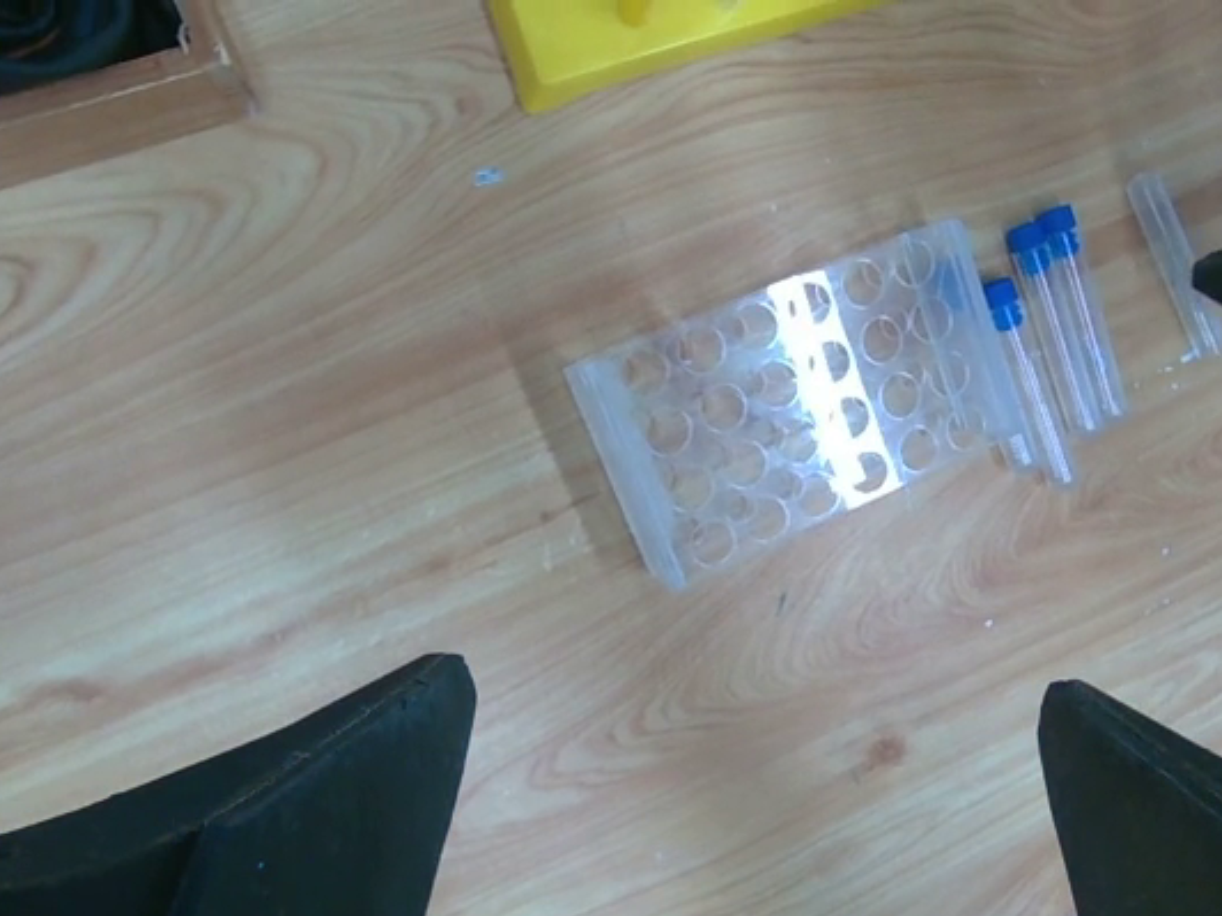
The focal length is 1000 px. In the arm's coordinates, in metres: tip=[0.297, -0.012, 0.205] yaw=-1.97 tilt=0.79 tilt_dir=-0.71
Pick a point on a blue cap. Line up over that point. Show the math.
Blue cap: at (1004, 299)
Where the gripper would land: (589, 540)
Error right in the image ≈ 0.147 m
Error up in the image ≈ 0.086 m
Image right, in the arm's axes = (cos(yaw), sin(yaw)) = (cos(-1.97), sin(-1.97)) = (-0.389, -0.921)
Image up, in the arm's axes = (-sin(yaw), cos(yaw)) = (0.921, -0.389)
Move = error right × image right + error up × image up = 0.147 × (-0.389, -0.921) + 0.086 × (0.921, -0.389) = (0.022, -0.169) m
New position = tip + move = (0.297, -0.012) + (0.022, -0.169) = (0.319, -0.181) m
Length of the move = √(0.022² + (-0.169)²) = 0.170 m
Already lined up (within 0.02 m)? 0.170 ≥ 0.02, so no
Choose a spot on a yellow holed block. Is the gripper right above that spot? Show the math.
Yellow holed block: at (570, 51)
Where the gripper would land: (589, 540)
Error right in the image ≈ -0.007 m
Error up in the image ≈ 0.149 m
Image right, in the arm's axes = (cos(yaw), sin(yaw)) = (cos(-1.97), sin(-1.97)) = (-0.389, -0.921)
Image up, in the arm's axes = (-sin(yaw), cos(yaw)) = (0.921, -0.389)
Move = error right × image right + error up × image up = -0.007 × (-0.389, -0.921) + 0.149 × (0.921, -0.389) = (0.140, -0.052) m
New position = tip + move = (0.297, -0.012) + (0.140, -0.052) = (0.437, -0.064) m
Length of the move = √(0.140² + (-0.052)²) = 0.149 m
Lined up (within 0.02 m)? 0.149 ≥ 0.02, so no
